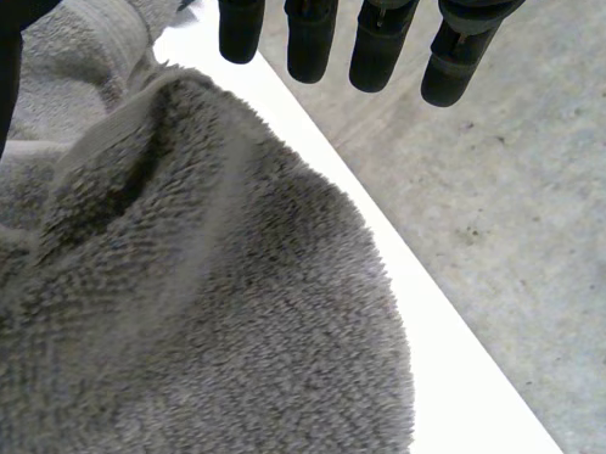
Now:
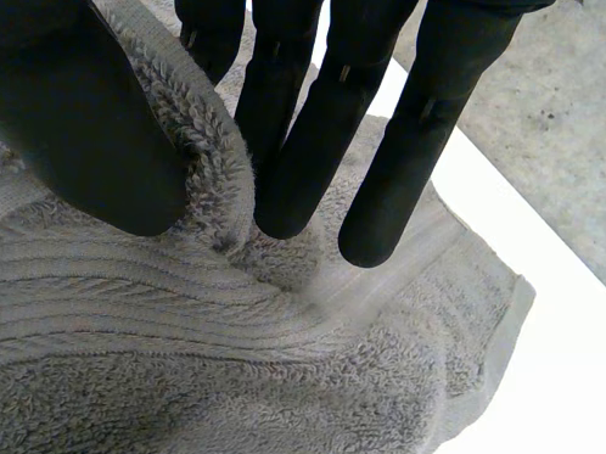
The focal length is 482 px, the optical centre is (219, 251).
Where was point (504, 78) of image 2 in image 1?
[437, 194]
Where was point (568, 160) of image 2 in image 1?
[488, 273]
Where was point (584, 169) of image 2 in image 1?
[501, 283]
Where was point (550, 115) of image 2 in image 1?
[475, 231]
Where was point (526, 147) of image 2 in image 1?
[453, 258]
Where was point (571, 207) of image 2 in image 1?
[489, 315]
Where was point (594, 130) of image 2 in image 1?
[510, 251]
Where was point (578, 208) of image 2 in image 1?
[495, 317]
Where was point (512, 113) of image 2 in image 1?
[443, 226]
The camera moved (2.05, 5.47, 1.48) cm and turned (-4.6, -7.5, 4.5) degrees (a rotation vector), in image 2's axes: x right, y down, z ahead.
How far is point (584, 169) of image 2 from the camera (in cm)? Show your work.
Match in image 1: (501, 283)
Lens distortion: small
With the camera's turn undone = (501, 283) rotated by (4.6, 7.5, -4.5) degrees = (593, 219)
Shift in y = 219 - 169 = 50 px
Pixels from centre = 219 - 251 = -32 px
Depth = (focal length * move down - pixels from centre * move ahead) / shift = (482 * 5.47 - (-32) * 1.48) / 50 = (2636.54 - (-47.36)) / 50 = 2683.9 / 50 = 53.7 cm
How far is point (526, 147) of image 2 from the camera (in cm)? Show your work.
Match in image 1: (453, 258)
Lens distortion: small
With the camera's turn undone = (453, 258) rotated by (4.6, 7.5, -4.5) degrees = (536, 196)
Shift in y = 196 - 147 = 49 px
Pixels from centre = 196 - 251 = -55 px
Depth = (focal length * move down - pixels from centre * move ahead) / shift = (482 * 5.47 - (-55) * 1.48) / 49 = (2636.54 - (-81.4)) / 49 = 2717.94 / 49 = 55.5 cm
